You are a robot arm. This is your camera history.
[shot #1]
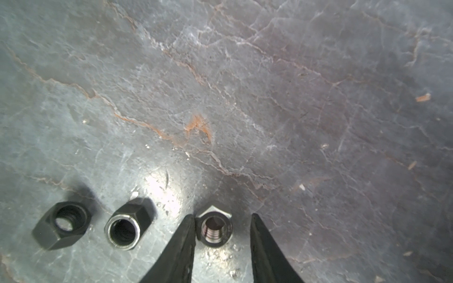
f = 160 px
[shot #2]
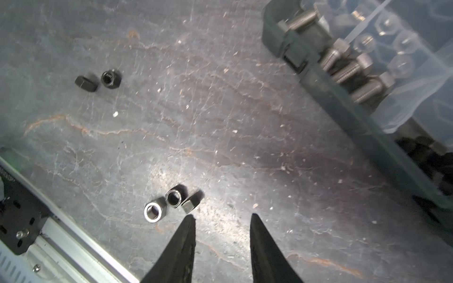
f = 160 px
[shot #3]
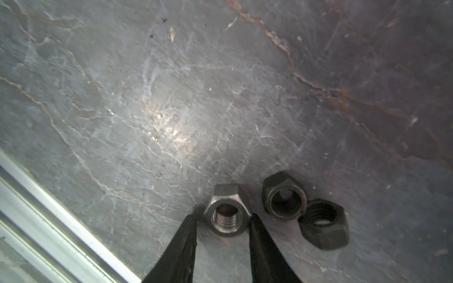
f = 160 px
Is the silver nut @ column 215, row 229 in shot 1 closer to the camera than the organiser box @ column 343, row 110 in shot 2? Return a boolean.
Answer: True
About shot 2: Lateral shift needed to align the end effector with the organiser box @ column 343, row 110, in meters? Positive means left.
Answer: -0.122
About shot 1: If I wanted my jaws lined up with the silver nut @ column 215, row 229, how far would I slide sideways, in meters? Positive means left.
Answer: +0.004
